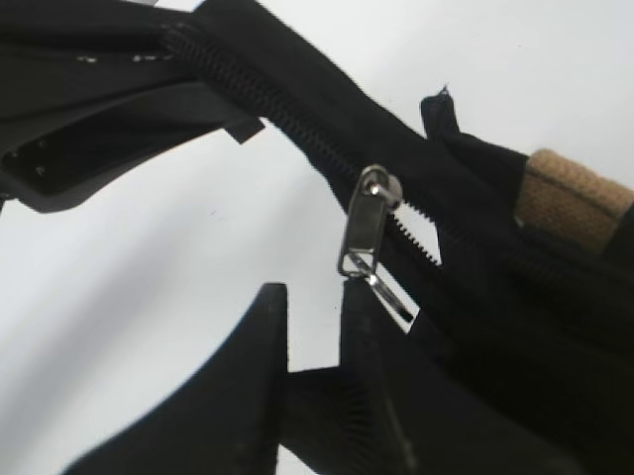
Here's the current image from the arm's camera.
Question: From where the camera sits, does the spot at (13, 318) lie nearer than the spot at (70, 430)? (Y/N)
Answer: N

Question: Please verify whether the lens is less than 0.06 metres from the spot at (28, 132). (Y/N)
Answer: N

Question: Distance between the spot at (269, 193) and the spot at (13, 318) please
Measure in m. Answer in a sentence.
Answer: Taking depth into account, the spot at (269, 193) and the spot at (13, 318) are 0.243 metres apart.

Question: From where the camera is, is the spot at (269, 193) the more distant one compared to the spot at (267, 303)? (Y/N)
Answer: Y

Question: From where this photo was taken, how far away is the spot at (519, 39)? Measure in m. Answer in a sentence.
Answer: Along the camera's viewing axis, the spot at (519, 39) is 0.373 metres out.

